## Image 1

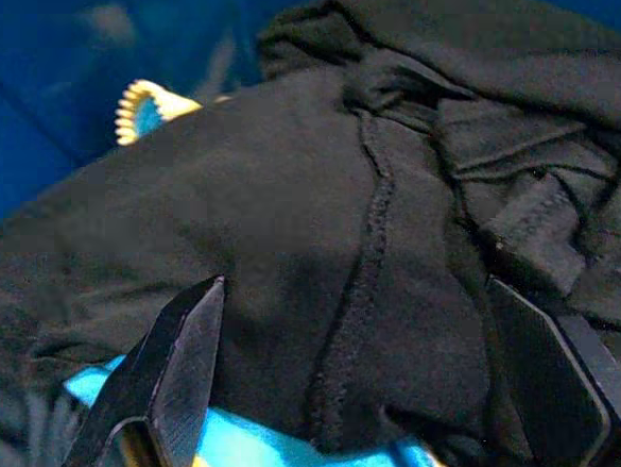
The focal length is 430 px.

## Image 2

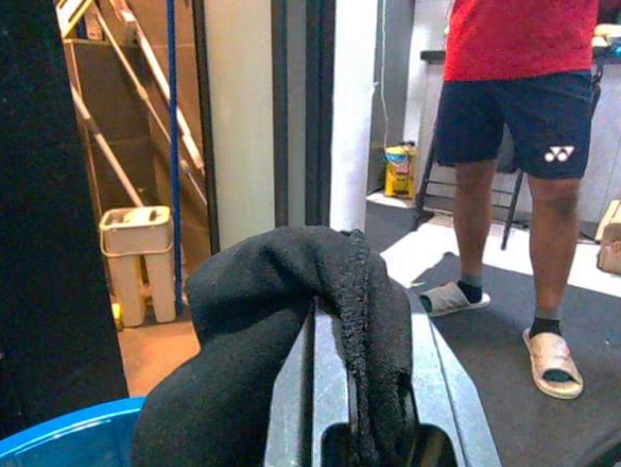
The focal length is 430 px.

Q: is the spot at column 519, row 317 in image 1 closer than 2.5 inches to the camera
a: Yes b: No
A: b
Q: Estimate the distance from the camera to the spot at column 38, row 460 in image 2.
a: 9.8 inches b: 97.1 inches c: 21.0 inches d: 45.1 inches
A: a
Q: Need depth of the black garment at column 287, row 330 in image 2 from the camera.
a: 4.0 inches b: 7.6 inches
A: a
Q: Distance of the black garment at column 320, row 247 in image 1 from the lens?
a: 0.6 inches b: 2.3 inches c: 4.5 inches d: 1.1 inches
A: c
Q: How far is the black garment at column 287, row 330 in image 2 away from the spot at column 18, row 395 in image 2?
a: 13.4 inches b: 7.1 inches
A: a
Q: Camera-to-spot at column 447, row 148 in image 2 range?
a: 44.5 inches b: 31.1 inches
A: a
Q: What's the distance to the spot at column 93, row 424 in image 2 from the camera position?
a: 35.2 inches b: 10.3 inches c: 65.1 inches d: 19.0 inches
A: b
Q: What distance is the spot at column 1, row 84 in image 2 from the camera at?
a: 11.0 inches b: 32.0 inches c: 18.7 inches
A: a
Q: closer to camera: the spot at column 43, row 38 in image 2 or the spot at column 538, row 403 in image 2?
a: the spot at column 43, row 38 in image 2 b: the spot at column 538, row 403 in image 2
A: a
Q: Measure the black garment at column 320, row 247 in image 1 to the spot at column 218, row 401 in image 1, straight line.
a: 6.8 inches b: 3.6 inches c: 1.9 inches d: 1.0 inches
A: c
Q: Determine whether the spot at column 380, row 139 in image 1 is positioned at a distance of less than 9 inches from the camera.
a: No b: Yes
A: b
